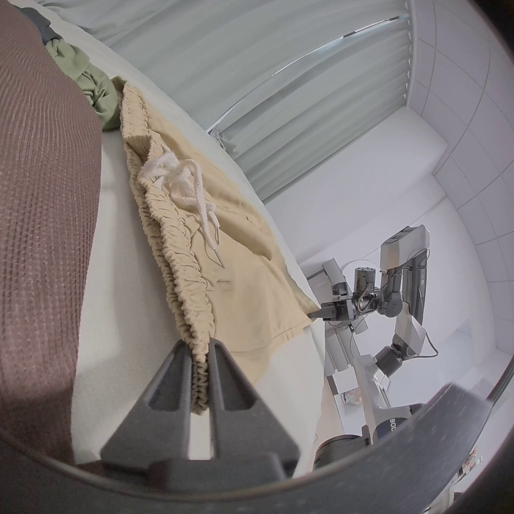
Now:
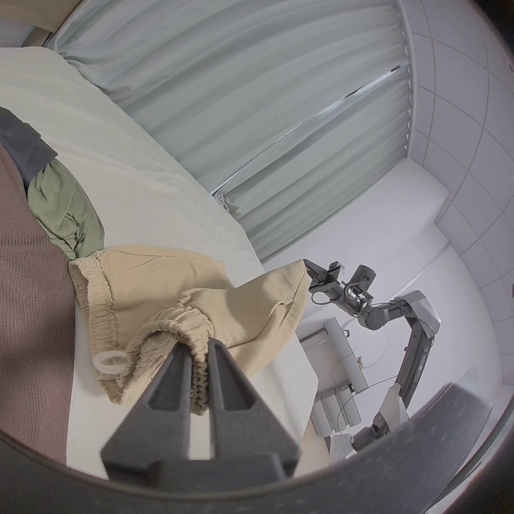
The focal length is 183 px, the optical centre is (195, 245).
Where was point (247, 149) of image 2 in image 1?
[242, 83]
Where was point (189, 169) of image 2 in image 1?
[182, 106]
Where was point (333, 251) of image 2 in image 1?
[331, 193]
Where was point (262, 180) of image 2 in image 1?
[259, 116]
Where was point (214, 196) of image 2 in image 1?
[210, 134]
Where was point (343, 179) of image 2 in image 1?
[342, 119]
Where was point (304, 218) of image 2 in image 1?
[303, 159]
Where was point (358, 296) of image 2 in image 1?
moved
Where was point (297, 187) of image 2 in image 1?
[296, 125]
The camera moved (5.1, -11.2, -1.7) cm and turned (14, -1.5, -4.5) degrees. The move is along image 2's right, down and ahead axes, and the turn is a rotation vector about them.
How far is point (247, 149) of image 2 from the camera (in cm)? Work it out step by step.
Match in image 1: (242, 83)
Lens distortion: too large to triangulate
Estimated depth ≈ 118.2 cm
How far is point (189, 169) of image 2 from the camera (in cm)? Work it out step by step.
Match in image 1: (182, 106)
Lens distortion: too large to triangulate
Estimated depth ≈ 123.6 cm
